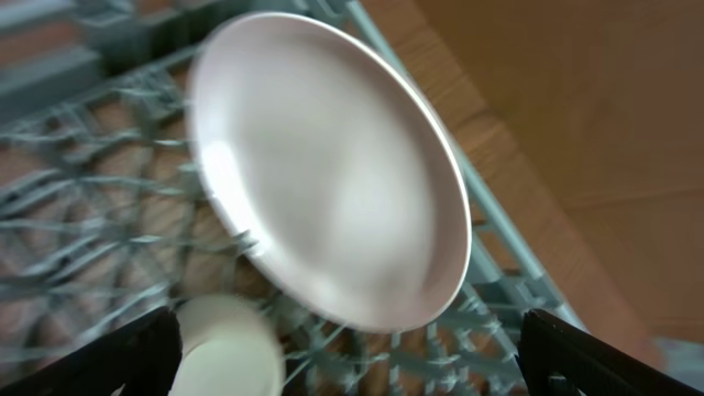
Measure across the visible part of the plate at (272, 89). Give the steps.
Actual span ~ 16.9 cm
Edge pixels: (223, 26), (439, 314)
Span in the image = sqrt((439 - 223)**2 + (314 - 26)**2) = 360 px
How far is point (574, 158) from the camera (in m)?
0.39
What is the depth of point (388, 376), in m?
0.30
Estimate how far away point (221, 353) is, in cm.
16.7
